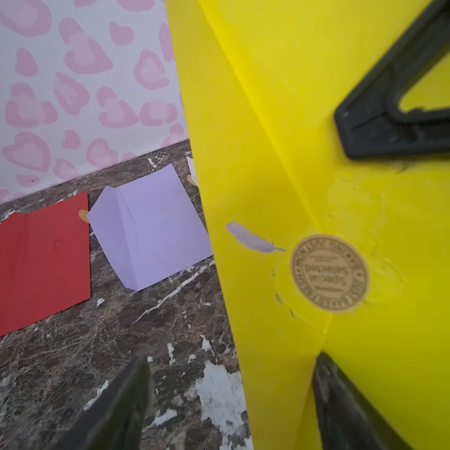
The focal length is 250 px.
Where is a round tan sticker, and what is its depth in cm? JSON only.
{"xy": [329, 272], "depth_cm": 8.3}
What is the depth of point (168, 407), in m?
0.233
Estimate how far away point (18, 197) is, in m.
0.513
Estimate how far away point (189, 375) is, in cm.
24.7
